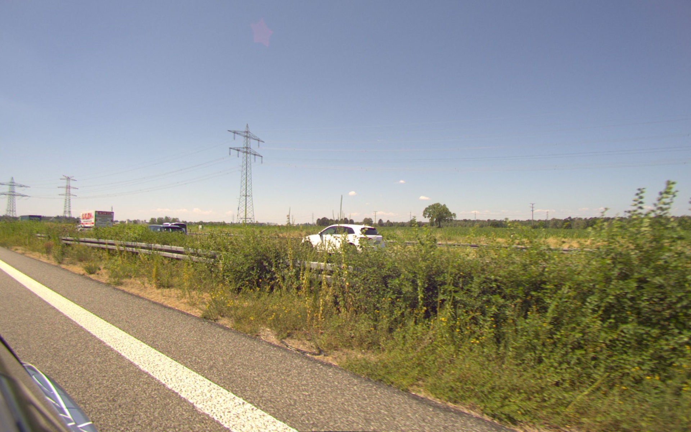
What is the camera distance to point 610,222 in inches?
127

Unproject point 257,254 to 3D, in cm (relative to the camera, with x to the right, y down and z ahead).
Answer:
(-159, 74, 690)

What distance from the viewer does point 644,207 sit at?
3173 millimetres

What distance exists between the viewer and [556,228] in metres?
3.86

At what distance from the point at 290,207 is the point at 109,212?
59222 mm

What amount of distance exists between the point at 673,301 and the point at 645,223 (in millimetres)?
801

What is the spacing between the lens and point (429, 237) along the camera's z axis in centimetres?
510

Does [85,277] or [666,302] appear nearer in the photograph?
[666,302]

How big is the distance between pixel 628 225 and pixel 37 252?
75.5 feet

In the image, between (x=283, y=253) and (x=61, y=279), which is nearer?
(x=283, y=253)

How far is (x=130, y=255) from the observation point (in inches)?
453

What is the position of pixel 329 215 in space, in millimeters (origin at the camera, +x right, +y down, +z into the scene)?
(-153, 5, 5309)

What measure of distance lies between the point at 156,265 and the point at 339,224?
24.7 feet

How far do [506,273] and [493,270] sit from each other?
0.44 feet

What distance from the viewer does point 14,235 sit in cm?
2424

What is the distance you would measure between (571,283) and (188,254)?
269 inches

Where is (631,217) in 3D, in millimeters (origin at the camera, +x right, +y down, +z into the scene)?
(2815, 31, 3469)

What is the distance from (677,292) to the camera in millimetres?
2904

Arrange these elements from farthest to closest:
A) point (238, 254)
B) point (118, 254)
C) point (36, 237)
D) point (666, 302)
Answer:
point (36, 237) → point (118, 254) → point (238, 254) → point (666, 302)

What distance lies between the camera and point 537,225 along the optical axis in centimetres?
456

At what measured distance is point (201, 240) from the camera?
29.7ft

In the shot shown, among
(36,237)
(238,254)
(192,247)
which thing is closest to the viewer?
(238,254)

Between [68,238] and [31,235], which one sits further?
[31,235]
